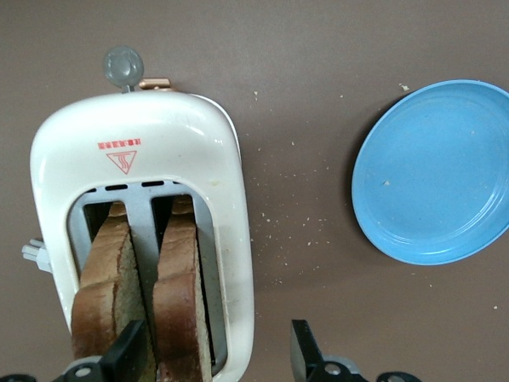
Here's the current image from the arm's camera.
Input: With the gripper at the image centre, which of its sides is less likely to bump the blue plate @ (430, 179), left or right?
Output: Left
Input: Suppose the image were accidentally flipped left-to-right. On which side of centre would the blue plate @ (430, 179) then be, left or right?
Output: Left
